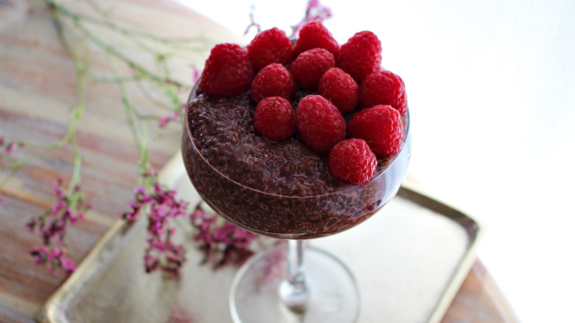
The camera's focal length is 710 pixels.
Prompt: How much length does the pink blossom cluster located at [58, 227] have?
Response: roughly 1.8 in

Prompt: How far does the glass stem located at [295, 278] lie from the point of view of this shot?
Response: roughly 15.6 in

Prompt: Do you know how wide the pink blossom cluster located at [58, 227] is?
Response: roughly 0.8 in

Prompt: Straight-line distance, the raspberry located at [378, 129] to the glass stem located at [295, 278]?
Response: roughly 5.4 in

